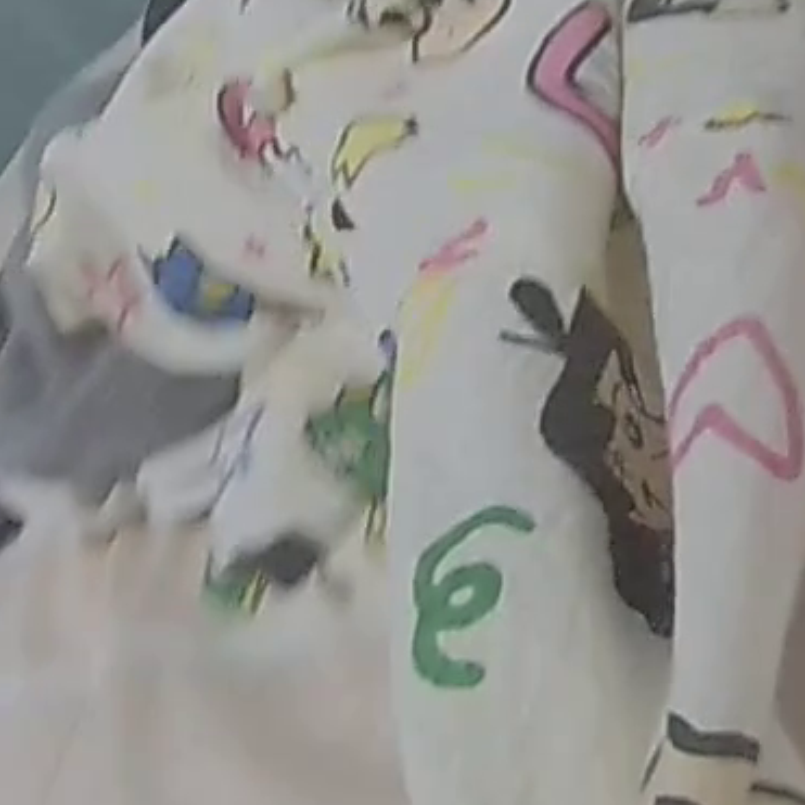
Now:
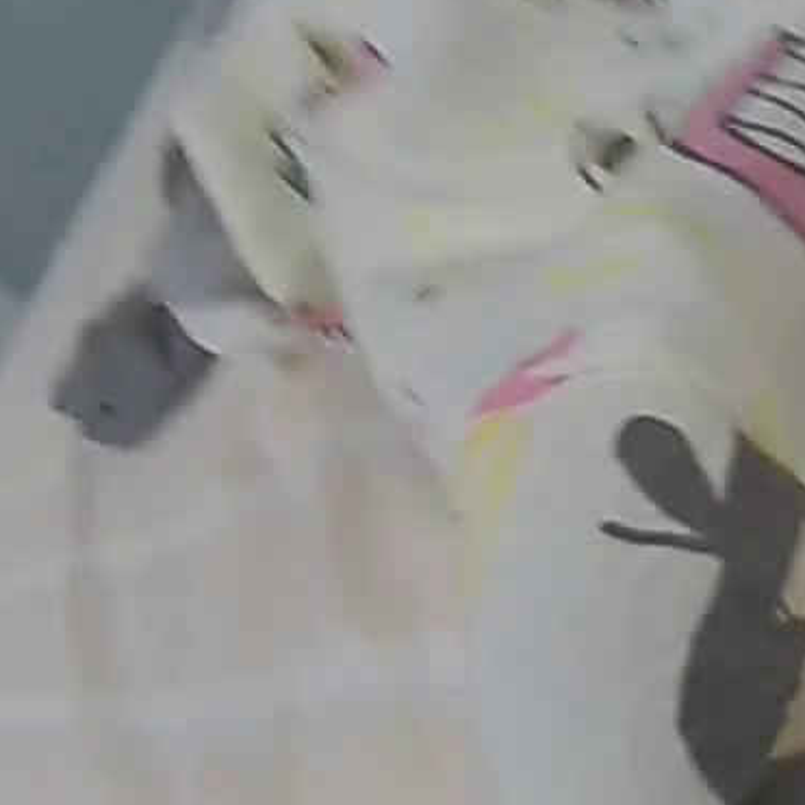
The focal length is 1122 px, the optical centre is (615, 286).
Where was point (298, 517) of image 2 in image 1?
[97, 713]
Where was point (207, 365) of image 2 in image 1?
[13, 530]
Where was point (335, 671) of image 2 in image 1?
out of view
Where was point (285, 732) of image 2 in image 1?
out of view
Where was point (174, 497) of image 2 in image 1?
out of view
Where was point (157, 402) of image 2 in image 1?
out of view
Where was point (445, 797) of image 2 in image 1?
out of view
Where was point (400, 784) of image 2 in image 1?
out of view
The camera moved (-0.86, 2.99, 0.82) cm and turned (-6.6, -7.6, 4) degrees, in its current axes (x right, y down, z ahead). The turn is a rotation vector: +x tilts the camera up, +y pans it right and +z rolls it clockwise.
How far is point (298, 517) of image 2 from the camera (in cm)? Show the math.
In image 1: (97, 713)
Lens distortion: too large to triangulate
Depth by eye ≈ 33.2 cm
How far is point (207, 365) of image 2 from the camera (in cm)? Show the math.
In image 1: (13, 530)
Lens distortion: too large to triangulate
Depth by eye ≈ 48.2 cm
